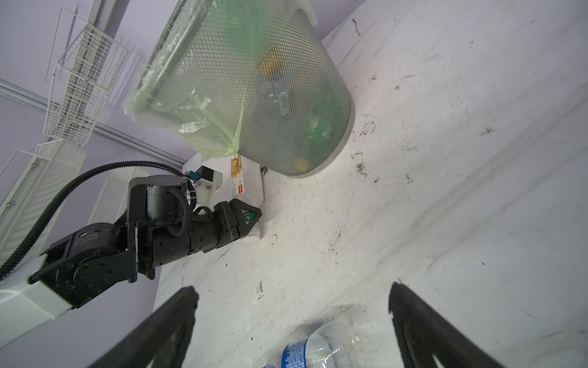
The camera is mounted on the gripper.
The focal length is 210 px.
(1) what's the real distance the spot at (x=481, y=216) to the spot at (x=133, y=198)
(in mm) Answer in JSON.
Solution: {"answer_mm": 408}
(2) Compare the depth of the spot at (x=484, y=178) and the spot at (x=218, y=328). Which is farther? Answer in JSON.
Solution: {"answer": "spot at (x=218, y=328)"}
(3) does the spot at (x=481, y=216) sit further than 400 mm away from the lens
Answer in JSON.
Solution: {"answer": false}
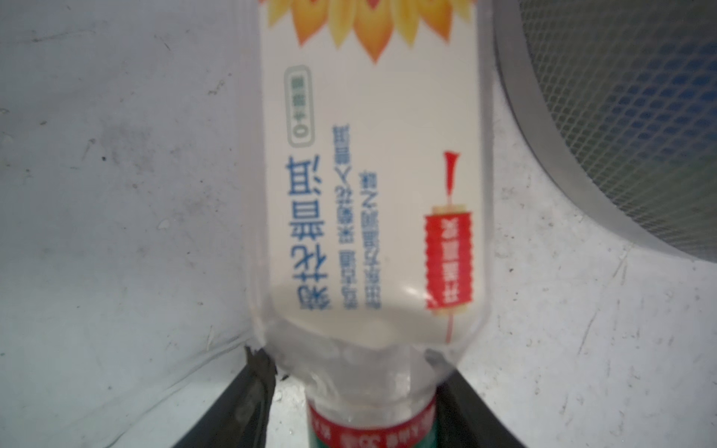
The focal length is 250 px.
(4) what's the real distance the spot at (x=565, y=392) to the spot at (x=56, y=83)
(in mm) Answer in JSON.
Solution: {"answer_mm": 256}
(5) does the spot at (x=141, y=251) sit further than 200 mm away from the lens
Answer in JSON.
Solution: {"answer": false}
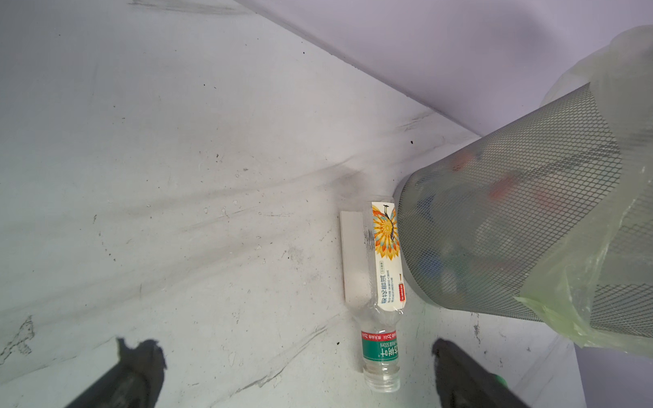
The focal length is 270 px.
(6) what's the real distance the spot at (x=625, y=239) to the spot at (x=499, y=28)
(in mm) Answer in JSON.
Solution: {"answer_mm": 361}
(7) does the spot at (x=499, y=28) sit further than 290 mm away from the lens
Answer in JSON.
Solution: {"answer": true}
